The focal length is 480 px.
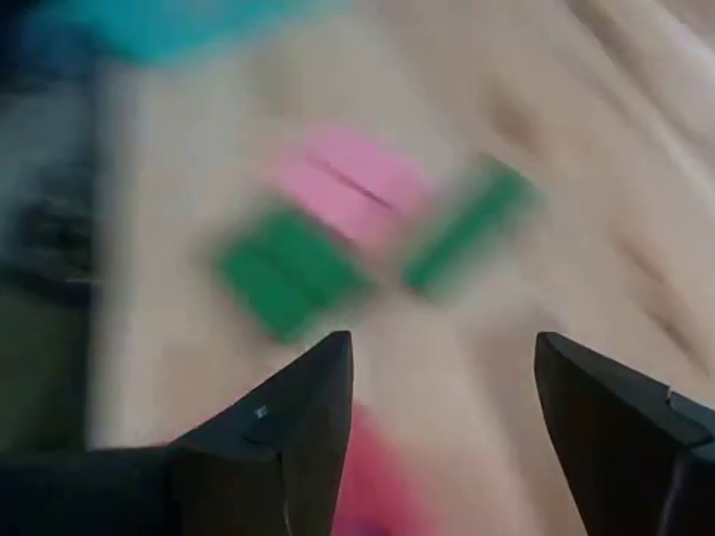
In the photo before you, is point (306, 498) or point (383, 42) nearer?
point (306, 498)

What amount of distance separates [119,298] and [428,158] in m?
0.192

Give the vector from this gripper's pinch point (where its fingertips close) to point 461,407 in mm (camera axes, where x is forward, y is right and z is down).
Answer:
(87, 20, 38)

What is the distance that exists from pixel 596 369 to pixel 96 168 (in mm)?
369

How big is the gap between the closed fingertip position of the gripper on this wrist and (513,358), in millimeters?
99

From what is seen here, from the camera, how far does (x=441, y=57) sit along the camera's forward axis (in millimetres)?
295

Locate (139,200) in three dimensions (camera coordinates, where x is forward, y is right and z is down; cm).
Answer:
(32.7, -13.9, -4.4)

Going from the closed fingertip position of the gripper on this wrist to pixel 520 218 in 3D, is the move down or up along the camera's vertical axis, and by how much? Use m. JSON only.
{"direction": "up", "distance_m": 0.042}

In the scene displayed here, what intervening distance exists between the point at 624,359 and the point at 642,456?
0.436 feet

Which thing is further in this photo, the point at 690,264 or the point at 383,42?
the point at 383,42

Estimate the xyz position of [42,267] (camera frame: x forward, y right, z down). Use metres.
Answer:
(0.265, -0.160, 0.000)

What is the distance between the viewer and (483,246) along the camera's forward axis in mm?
224

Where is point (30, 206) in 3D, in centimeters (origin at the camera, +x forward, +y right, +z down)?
(27.5, -17.2, -3.3)

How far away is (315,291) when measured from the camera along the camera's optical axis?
0.237 metres

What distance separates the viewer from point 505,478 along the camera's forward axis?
0.176 meters

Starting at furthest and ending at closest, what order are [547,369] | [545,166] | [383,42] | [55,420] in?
[383,42], [55,420], [545,166], [547,369]

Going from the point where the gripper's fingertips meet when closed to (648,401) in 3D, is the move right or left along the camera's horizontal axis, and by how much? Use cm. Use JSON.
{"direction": "right", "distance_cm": 2.1}

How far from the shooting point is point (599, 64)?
0.250 m

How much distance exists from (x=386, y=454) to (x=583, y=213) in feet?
0.453

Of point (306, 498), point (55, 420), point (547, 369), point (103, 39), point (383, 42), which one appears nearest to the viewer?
point (306, 498)

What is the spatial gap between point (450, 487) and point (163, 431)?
0.140 meters

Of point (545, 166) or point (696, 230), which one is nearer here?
point (696, 230)

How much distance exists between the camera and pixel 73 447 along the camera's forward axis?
0.826 feet

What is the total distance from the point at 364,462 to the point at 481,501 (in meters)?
0.049

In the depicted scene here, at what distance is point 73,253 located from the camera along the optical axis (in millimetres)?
287

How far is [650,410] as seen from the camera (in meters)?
0.065

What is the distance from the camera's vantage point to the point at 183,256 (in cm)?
28.9
